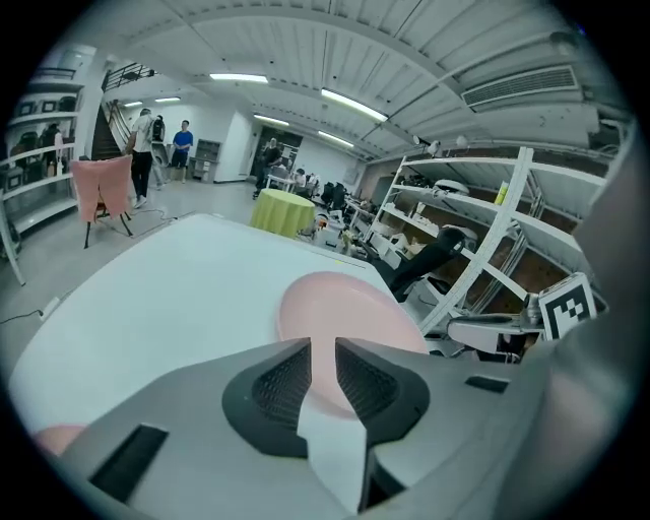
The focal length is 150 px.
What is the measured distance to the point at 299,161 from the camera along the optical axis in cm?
515.5

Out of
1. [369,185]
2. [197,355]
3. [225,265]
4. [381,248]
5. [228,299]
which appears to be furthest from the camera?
[369,185]

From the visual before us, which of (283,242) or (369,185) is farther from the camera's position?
(369,185)

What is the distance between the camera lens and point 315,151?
194.60 inches

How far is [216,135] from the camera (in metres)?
3.30

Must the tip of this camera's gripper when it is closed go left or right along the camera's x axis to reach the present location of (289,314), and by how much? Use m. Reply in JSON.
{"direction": "left", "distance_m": 0.057}

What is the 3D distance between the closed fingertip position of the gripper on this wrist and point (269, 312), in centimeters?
14.1

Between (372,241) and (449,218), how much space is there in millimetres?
1951

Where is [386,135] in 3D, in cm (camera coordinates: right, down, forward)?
(167.5, -329.4, 327.9)

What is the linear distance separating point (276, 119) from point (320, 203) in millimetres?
3549

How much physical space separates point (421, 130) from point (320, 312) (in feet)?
13.00

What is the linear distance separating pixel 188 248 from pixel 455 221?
8.413 feet

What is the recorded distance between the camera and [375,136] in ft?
11.99

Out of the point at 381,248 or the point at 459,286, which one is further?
the point at 381,248

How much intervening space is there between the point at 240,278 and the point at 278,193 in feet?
5.12

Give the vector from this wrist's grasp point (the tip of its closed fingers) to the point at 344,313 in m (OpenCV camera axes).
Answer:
(0.031, 0.046, 0.161)

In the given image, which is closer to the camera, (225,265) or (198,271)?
(198,271)

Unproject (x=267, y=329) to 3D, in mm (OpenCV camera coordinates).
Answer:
(-75, 95, 190)

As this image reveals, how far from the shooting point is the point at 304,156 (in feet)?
16.59

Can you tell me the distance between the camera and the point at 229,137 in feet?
11.63

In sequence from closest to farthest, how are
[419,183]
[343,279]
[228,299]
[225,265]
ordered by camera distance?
1. [228,299]
2. [225,265]
3. [343,279]
4. [419,183]

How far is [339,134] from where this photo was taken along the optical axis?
13.809 feet

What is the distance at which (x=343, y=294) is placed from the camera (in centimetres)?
30.8

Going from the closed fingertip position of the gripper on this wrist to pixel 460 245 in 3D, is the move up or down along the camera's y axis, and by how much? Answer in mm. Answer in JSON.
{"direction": "up", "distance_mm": 153}

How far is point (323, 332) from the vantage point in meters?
0.22

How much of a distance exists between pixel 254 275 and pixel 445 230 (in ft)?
3.81

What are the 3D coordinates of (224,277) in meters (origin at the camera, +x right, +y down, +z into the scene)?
(-0.168, 0.032, 0.235)
